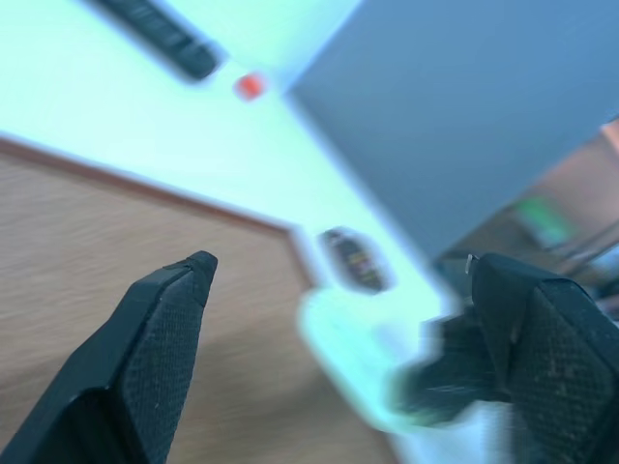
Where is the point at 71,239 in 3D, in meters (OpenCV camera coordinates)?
(-0.120, 0.003, 0.190)

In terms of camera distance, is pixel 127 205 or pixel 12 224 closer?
pixel 12 224

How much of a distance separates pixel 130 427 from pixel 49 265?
14.8 centimetres

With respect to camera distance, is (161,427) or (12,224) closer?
(161,427)

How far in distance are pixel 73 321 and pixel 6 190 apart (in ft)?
0.25

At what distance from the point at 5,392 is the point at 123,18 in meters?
0.42

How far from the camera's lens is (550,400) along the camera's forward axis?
6.7 centimetres

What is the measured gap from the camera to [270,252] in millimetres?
323

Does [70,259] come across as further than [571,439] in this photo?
Yes

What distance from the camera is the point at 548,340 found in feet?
0.22

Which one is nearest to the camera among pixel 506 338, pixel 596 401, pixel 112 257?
pixel 596 401

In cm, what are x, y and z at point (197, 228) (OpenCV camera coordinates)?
(-7.9, -0.4, 26.9)

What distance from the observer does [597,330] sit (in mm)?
62

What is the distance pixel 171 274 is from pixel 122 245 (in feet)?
0.49

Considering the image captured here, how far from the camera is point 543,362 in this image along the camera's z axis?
0.226ft

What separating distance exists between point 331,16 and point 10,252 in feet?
2.53

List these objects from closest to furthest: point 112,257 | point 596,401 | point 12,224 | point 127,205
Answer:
point 596,401
point 12,224
point 112,257
point 127,205

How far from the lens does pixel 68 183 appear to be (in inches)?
8.38

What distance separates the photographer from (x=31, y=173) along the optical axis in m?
0.20

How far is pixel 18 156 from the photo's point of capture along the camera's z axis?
20.1 centimetres

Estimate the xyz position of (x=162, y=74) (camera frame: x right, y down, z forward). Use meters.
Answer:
(-0.158, -0.172, 0.405)

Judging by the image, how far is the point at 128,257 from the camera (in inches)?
8.12

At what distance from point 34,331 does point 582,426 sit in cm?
18.2
